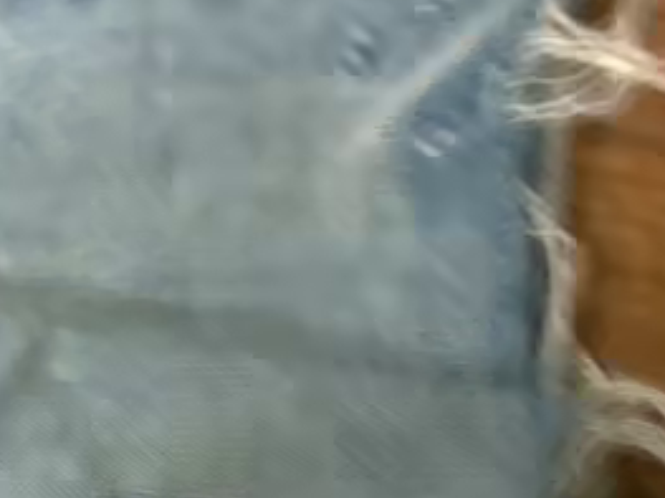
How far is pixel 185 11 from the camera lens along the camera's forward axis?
13.6 cm

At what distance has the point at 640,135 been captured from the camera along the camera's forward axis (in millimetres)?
110

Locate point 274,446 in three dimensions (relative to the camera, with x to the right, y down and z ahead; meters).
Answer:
(-0.008, 0.028, 0.114)

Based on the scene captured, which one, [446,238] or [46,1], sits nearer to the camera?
[446,238]

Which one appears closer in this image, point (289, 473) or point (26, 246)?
point (289, 473)

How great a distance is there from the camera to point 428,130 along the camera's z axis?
0.119 metres

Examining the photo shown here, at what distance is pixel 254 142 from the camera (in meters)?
0.127

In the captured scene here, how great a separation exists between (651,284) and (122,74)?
8.8cm

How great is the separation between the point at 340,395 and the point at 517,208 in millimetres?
35

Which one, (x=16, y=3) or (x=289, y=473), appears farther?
(x=16, y=3)

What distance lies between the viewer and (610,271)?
10.7 cm

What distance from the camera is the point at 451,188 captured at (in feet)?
0.380

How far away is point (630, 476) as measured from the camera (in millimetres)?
101

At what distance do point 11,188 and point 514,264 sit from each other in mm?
85

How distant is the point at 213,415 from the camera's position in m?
0.118

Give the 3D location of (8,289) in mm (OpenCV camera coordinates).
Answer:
(-55, 7, 134)

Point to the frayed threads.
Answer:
(633, 415)

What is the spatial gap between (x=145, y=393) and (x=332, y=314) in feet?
0.103
